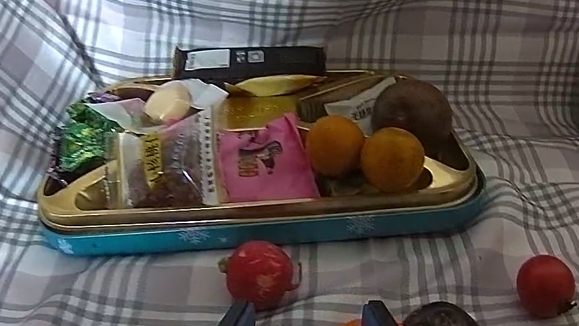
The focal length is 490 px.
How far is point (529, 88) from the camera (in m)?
0.444
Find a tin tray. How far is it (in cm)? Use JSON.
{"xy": [74, 209], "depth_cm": 28.0}
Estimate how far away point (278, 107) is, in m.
0.361
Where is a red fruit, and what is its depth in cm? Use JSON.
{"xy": [543, 280], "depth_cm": 23.9}
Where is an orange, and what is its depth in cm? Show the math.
Pixel: (391, 156)
Opposite edges: (366, 139), (417, 178)
Size in the image = √((417 − 366)² + (178 − 139)²) = 64 px
Actual size ≈ 3.8 cm
Depth = focal length × actual size / size in the image = 490 × 3.8 / 64 = 29.1 cm
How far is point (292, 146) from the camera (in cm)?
31.2
